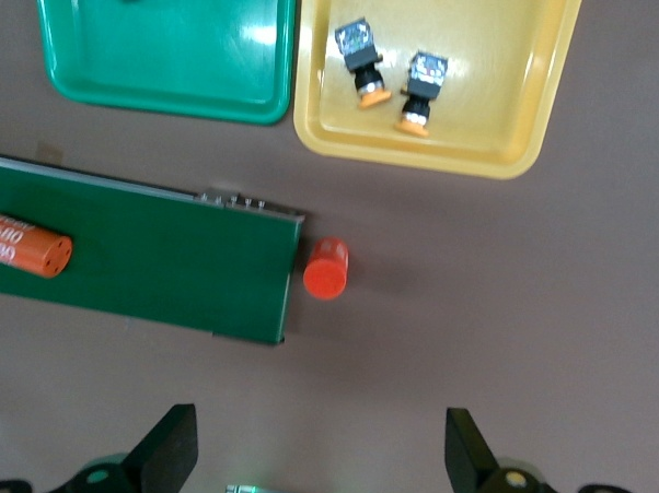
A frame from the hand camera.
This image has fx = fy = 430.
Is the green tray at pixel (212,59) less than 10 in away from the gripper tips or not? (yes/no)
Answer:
No
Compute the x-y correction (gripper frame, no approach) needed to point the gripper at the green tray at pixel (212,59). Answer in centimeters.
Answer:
left by 13.6, up by 24.4
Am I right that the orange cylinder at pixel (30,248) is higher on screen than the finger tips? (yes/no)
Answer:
Yes
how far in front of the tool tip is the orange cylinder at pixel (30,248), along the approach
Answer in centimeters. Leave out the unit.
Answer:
26.8
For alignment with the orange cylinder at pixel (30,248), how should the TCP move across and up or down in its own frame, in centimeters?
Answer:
left by 31.2, up by 4.5
